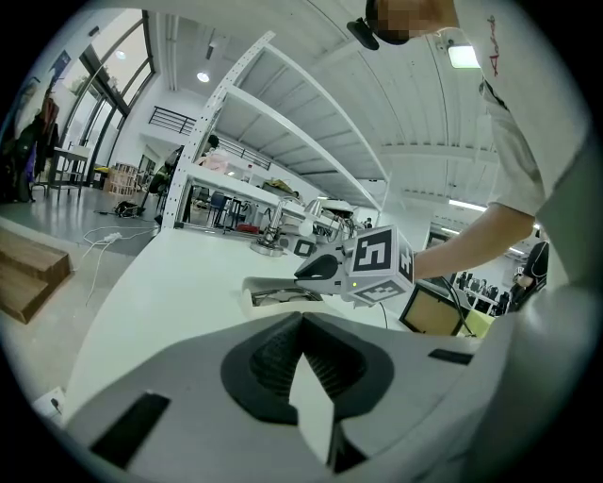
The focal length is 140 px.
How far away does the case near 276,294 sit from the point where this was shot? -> 24.6 centimeters.
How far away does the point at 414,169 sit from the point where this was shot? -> 245.1 centimeters.
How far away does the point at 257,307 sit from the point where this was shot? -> 20.4 centimeters.
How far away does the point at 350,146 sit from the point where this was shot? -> 124.3 centimeters.
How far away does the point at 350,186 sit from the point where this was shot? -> 125.9 centimeters.
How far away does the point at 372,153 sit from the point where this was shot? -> 122.0 centimeters.
